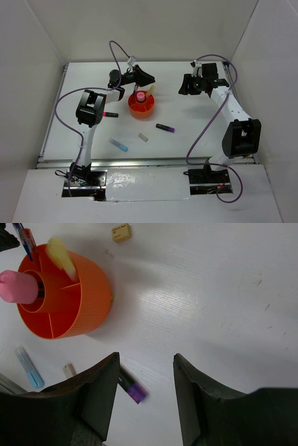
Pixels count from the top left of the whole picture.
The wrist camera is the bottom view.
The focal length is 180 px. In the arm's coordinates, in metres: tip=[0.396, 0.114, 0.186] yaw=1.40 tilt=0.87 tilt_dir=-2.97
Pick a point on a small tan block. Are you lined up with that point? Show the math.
Small tan block: pixel (121, 232)
Going straight down, the gripper lands at: (188, 338)
Error right in the picture ≈ -0.115 m
Error up in the picture ≈ 0.183 m
Picture right, in the arm's axes = (cos(yaw), sin(yaw)) = (cos(1.40), sin(1.40)) = (0.170, 0.985)
Picture up, in the arm's axes = (-sin(yaw), cos(yaw)) = (-0.985, 0.170)
Move = error right × picture right + error up × picture up = -0.115 × (0.170, 0.985) + 0.183 × (-0.985, 0.170) = (-0.200, -0.082) m
Target = tip + move = (0.396, 0.114) + (-0.200, -0.082) = (0.196, 0.032) m
Distance to move = √((-0.200)² + (-0.082)²) = 0.216 m
Lined up (within 0.02 m)? 0.216 ≥ 0.02, so no
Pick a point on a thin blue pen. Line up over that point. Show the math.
Thin blue pen: pixel (21, 233)
Going straight down, the gripper lands at: (188, 338)
Error right in the picture ≈ -0.209 m
Error up in the picture ≈ 0.152 m
Picture right, in the arm's axes = (cos(yaw), sin(yaw)) = (cos(1.40), sin(1.40)) = (0.170, 0.985)
Picture up, in the arm's axes = (-sin(yaw), cos(yaw)) = (-0.985, 0.170)
Move = error right × picture right + error up × picture up = -0.209 × (0.170, 0.985) + 0.152 × (-0.985, 0.170) = (-0.185, -0.180) m
Target = tip + move = (0.396, 0.114) + (-0.185, -0.180) = (0.211, -0.066) m
Distance to move = √((-0.185)² + (-0.180)²) = 0.258 m
Lined up already (within 0.02 m)? 0.258 ≥ 0.02, so no
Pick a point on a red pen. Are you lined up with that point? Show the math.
Red pen: pixel (30, 239)
Going straight down, the gripper lands at: (188, 338)
Error right in the picture ≈ -0.203 m
Error up in the picture ≈ 0.146 m
Picture right, in the arm's axes = (cos(yaw), sin(yaw)) = (cos(1.40), sin(1.40)) = (0.170, 0.985)
Picture up, in the arm's axes = (-sin(yaw), cos(yaw)) = (-0.985, 0.170)
Move = error right × picture right + error up × picture up = -0.203 × (0.170, 0.985) + 0.146 × (-0.985, 0.170) = (-0.178, -0.175) m
Target = tip + move = (0.396, 0.114) + (-0.178, -0.175) = (0.218, -0.061) m
Distance to move = √((-0.178)² + (-0.175)²) = 0.250 m
Lined up (within 0.02 m)? 0.250 ≥ 0.02, so no
